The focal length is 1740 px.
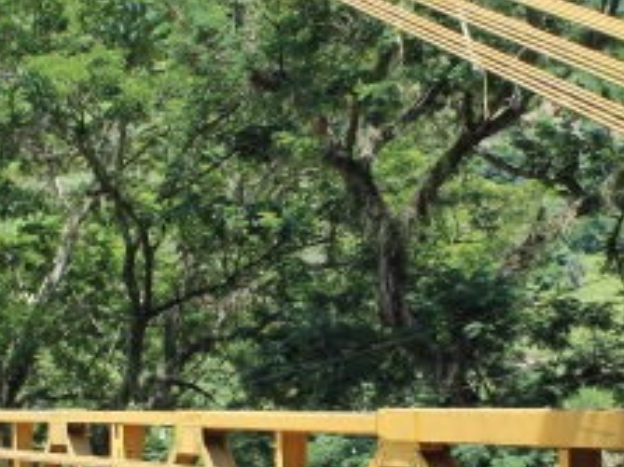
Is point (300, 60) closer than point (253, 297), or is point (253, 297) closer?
point (300, 60)

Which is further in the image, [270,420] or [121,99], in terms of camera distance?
[121,99]

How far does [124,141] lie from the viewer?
91.5 ft

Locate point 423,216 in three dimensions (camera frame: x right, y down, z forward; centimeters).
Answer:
(169, -25, 2622)

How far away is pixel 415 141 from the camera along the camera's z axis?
2907 centimetres

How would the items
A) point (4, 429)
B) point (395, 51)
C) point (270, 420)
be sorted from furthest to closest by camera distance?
point (4, 429) > point (395, 51) > point (270, 420)

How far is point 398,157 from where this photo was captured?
2849 centimetres

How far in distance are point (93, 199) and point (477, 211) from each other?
6.77 meters

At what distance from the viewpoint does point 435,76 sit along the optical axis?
940 inches

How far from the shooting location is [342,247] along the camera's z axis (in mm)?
28668

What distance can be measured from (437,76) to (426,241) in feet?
13.2

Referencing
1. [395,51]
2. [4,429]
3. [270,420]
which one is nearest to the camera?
[270,420]

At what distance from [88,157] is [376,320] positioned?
17.2ft

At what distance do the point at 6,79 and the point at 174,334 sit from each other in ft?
18.2

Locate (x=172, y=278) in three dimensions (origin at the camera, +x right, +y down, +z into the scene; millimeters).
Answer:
(-2584, 826, 32215)

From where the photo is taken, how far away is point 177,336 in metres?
31.1

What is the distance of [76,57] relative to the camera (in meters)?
26.7

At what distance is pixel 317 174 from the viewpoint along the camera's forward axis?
2796 cm

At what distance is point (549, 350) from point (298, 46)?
18.6 feet

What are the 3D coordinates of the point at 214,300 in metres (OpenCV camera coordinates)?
(-1.72, 1.18, 30.72)

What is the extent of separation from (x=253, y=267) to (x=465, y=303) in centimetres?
540

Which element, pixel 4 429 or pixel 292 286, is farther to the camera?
pixel 4 429

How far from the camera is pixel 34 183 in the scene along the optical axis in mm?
31259
